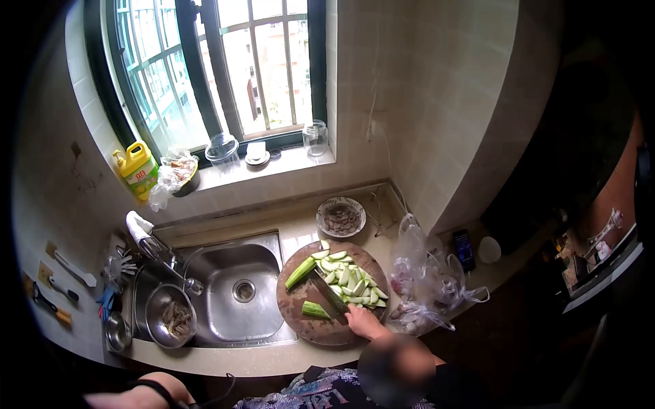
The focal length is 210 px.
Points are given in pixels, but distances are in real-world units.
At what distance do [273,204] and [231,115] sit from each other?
0.371m

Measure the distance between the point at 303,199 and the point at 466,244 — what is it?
66.2 centimetres

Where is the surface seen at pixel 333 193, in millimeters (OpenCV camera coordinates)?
(7, -3, 815)

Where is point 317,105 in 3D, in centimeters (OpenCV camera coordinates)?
(-4.7, -29.8, 65.4)

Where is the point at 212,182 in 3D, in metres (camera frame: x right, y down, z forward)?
(-0.428, -0.044, 0.663)

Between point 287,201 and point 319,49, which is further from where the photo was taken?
point 287,201

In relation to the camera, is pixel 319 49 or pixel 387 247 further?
pixel 387 247

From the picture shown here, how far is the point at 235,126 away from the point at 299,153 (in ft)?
0.848

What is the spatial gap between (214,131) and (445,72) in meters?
0.723

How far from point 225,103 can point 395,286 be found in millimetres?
827

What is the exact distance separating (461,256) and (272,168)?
0.752 meters

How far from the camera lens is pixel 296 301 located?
55.8 cm

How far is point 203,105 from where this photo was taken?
0.541 m

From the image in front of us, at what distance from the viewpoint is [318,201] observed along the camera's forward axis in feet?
2.646

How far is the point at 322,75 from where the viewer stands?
0.584 metres

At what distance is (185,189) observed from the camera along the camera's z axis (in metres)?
0.591

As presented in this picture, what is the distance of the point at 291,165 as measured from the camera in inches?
27.69

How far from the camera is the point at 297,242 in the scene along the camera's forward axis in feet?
5.121

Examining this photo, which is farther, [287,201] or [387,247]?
[287,201]

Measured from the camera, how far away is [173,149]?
0.598 m

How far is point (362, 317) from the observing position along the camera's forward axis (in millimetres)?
443
